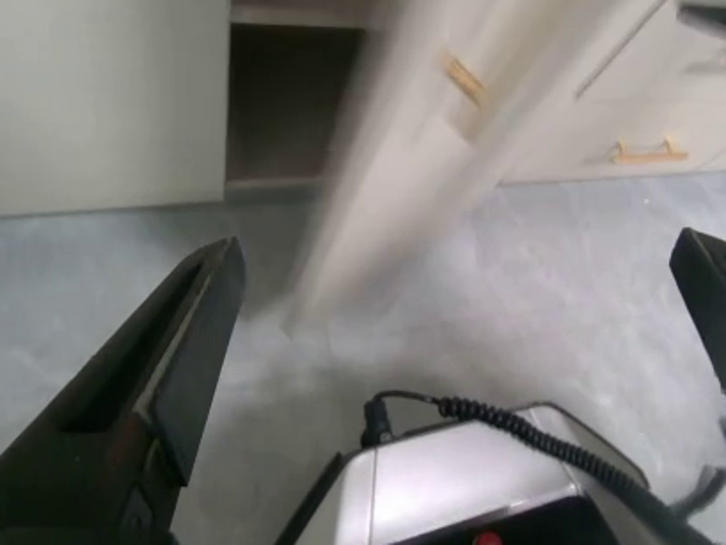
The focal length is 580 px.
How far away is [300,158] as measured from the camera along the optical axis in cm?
79.0

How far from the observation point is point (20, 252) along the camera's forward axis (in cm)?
81.0

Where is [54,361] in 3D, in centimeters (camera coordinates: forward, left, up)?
(77.0, 38.8, -11.3)

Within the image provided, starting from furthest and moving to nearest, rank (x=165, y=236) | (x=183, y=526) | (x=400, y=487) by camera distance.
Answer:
(x=165, y=236) > (x=183, y=526) > (x=400, y=487)

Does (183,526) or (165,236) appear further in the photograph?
(165,236)

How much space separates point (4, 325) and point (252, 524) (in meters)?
0.40

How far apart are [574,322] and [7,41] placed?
85.1 centimetres

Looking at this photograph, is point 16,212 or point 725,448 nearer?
point 16,212

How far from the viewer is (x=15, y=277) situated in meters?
0.80

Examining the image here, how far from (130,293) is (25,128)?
0.28m

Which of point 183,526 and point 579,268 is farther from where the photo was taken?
point 579,268

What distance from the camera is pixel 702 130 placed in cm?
92.9

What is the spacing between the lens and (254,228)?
901 mm

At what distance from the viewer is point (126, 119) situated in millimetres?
629

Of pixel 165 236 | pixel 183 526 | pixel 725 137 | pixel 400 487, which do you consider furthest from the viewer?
pixel 725 137

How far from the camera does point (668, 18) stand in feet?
2.04

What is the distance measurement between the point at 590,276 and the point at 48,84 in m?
0.85

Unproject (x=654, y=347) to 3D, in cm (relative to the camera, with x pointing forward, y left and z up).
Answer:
(99.3, -52.3, -13.4)

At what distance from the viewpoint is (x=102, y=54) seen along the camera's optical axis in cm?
53.4

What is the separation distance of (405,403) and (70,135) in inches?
18.10

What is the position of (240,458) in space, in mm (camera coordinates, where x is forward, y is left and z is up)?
(781, 159, -247)

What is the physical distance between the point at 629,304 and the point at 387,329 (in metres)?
0.46

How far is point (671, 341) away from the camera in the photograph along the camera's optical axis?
1005 mm
